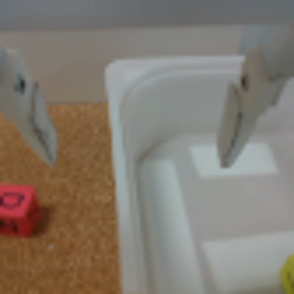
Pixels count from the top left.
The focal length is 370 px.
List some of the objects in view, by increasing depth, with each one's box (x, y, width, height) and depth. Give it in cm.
- red cube: [0, 186, 42, 52], 33.5 cm
- white plastic bin: [105, 56, 189, 238], 36.7 cm

